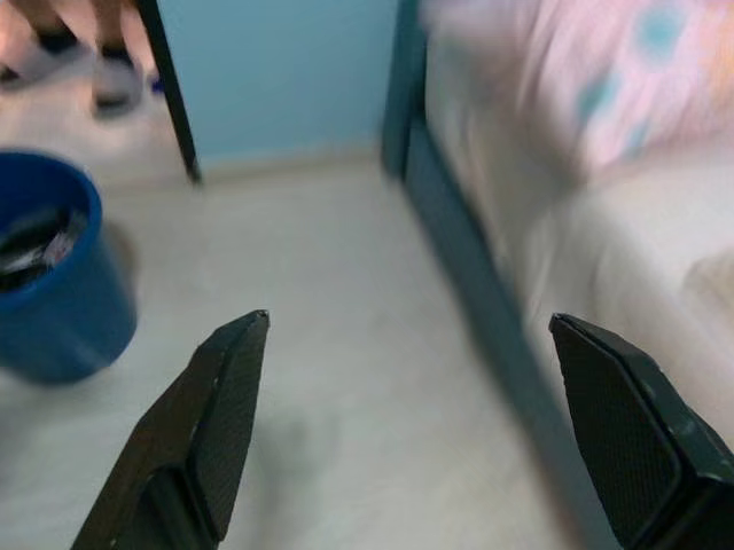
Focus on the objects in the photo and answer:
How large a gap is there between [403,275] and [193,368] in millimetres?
854

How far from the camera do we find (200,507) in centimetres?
7.1

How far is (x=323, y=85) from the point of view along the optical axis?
0.929 metres

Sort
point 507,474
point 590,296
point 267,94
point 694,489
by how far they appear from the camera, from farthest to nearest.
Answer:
point 267,94, point 507,474, point 590,296, point 694,489

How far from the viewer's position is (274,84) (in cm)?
89.9

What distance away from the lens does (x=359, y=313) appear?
874 millimetres

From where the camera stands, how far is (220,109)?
35.72 inches

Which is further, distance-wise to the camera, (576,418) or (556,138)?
(556,138)

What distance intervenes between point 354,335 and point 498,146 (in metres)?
0.415

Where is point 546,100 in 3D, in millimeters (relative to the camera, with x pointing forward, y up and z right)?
(451, 166, 171)

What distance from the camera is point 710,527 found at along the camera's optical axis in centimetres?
6.5

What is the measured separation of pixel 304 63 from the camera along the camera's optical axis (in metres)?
0.883

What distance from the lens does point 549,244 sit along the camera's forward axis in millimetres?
544

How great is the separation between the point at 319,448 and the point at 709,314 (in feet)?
1.809

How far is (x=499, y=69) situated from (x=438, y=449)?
1.852ft

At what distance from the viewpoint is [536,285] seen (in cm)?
57.4

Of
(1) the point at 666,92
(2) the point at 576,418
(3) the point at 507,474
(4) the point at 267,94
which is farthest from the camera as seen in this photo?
(4) the point at 267,94

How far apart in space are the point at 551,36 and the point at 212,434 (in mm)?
503

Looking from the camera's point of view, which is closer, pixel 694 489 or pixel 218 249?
pixel 694 489

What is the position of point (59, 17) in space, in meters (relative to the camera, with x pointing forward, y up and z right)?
(1.117, 0.607, -0.742)

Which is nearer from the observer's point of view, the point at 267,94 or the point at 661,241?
the point at 661,241

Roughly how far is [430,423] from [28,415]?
677mm

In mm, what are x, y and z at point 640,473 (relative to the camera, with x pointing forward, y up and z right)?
(76, -33, 44)
